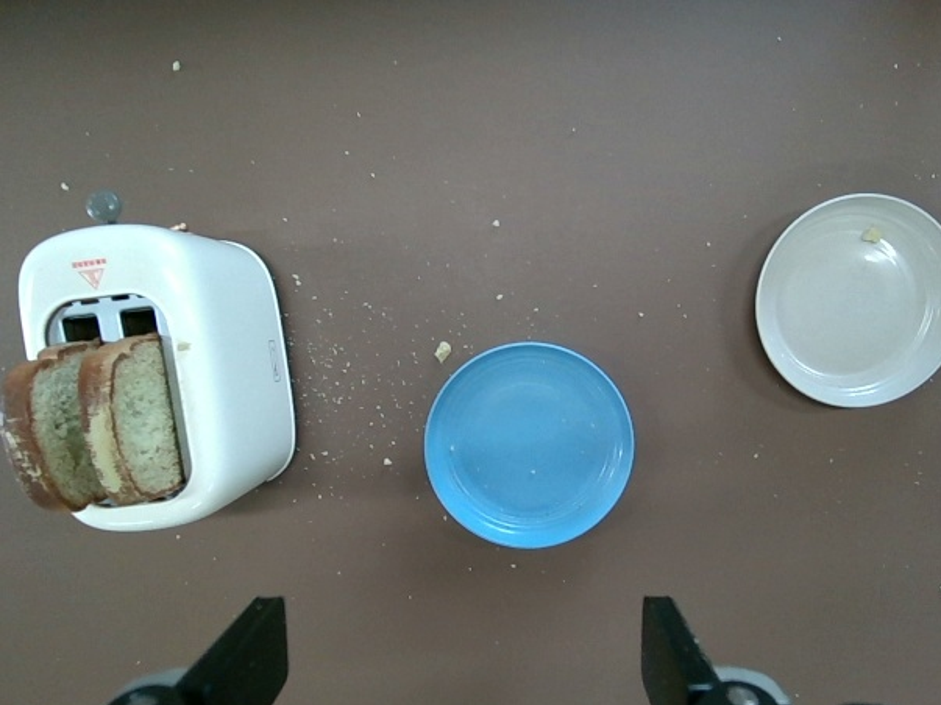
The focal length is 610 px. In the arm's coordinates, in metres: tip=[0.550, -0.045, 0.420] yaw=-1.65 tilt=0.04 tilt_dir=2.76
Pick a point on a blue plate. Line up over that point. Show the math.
Blue plate: pixel (528, 448)
Where the gripper would land: (499, 390)
Offset right in the picture ~ 0.027 m
Offset up in the picture ~ -0.058 m
Picture right, in the arm's axes = (cos(yaw), sin(yaw)) = (cos(-1.65), sin(-1.65)) = (-0.079, -0.997)
Picture up, in the arm's axes = (-sin(yaw), cos(yaw)) = (0.997, -0.079)
Move = offset right * picture right + offset up * picture up = 0.027 * (-0.079, -0.997) + (-0.058) * (0.997, -0.079) = (-0.060, -0.022) m
Target = tip + move = (0.550, -0.045) + (-0.060, -0.022) = (0.490, -0.067) m
Distance to move = sqrt((-0.060)**2 + (-0.022)**2) = 0.064 m
Lined up before moving (within 0.02 m)? 0.064 >= 0.02, so no
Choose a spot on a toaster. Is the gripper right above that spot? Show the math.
Toaster: pixel (113, 281)
Where the gripper would land: (499, 390)
Offset right in the picture ~ -0.263 m
Offset up in the picture ~ 0.105 m
Picture right, in the arm's axes = (cos(yaw), sin(yaw)) = (cos(-1.65), sin(-1.65)) = (-0.079, -0.997)
Picture up, in the arm's axes = (-sin(yaw), cos(yaw)) = (0.997, -0.079)
Move = offset right * picture right + offset up * picture up = -0.263 * (-0.079, -0.997) + 0.105 * (0.997, -0.079) = (0.125, 0.254) m
Target = tip + move = (0.550, -0.045) + (0.125, 0.254) = (0.675, 0.209) m
Distance to move = sqrt(0.125**2 + 0.254**2) = 0.283 m
Lined up (within 0.02 m)? 0.283 >= 0.02, so no
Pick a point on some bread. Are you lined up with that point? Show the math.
Bread: pixel (39, 425)
Where the gripper would land: (499, 390)
Offset right in the picture ~ -0.275 m
Offset up in the picture ~ 0.015 m, after correcting for the viewing angle (in raw pixels, the point is below the landing spot)
Picture right, in the arm's axes = (cos(yaw), sin(yaw)) = (cos(-1.65), sin(-1.65)) = (-0.079, -0.997)
Picture up, in the arm's axes = (-sin(yaw), cos(yaw)) = (0.997, -0.079)
Move = offset right * picture right + offset up * picture up = -0.275 * (-0.079, -0.997) + 0.015 * (0.997, -0.079) = (0.037, 0.273) m
Target = tip + move = (0.550, -0.045) + (0.037, 0.273) = (0.587, 0.228) m
Distance to move = sqrt(0.037**2 + 0.273**2) = 0.275 m
Lined up (within 0.02 m)? 0.275 >= 0.02, so no
